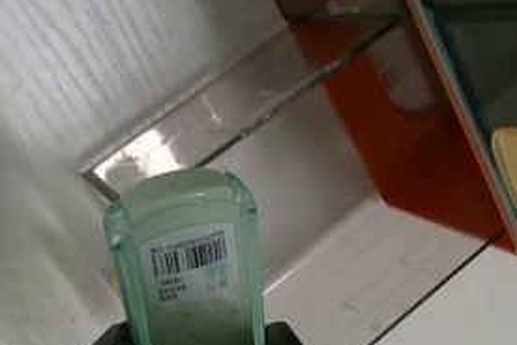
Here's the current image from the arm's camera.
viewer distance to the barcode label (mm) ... 133
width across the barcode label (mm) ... 16
